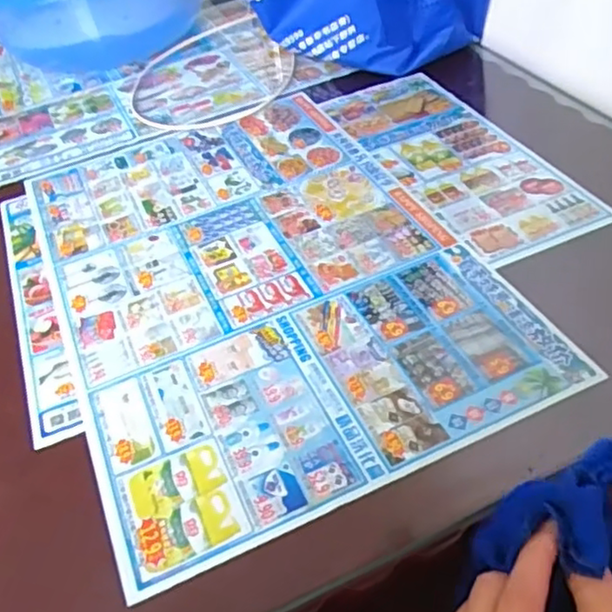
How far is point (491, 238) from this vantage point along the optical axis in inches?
19.53

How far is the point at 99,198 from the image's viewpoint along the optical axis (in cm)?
59.6

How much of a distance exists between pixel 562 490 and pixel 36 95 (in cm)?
71.8

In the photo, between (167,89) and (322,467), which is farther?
(167,89)

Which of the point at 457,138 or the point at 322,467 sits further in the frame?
the point at 457,138

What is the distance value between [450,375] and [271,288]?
5.76 inches

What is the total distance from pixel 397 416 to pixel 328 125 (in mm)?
348

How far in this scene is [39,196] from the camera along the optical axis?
612 millimetres

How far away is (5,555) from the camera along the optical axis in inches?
14.24

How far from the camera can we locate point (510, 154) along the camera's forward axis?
1.868ft

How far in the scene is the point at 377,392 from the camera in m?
0.41

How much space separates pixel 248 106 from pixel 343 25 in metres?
0.13

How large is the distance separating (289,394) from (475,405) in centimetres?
11.1

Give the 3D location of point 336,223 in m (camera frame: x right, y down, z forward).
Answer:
(0.025, -0.066, 0.529)

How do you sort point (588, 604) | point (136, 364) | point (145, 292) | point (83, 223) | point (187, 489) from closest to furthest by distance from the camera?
point (588, 604), point (187, 489), point (136, 364), point (145, 292), point (83, 223)

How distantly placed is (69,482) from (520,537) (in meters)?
0.25

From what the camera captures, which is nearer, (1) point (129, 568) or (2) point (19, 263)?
(1) point (129, 568)

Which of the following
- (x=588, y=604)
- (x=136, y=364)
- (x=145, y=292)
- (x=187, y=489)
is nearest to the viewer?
(x=588, y=604)

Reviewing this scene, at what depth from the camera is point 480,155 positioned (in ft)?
1.89

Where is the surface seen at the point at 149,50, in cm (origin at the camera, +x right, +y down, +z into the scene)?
(-19.7, -32.2, 82.7)

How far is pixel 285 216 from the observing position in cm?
54.4

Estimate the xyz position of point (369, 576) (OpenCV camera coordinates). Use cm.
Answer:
(3.1, 13.2, 32.7)

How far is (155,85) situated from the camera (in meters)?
0.75
